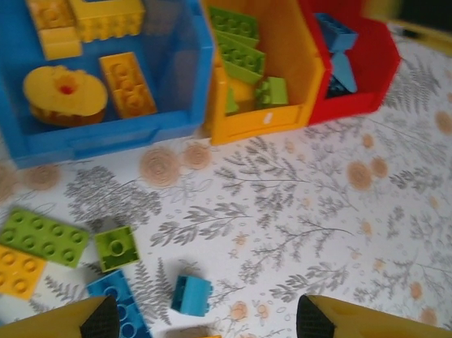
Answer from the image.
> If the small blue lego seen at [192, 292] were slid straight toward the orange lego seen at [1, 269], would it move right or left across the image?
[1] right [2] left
[2]
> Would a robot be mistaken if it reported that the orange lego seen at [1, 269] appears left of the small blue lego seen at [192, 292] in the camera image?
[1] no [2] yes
[1]
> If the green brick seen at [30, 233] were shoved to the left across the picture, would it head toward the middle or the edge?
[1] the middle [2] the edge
[2]
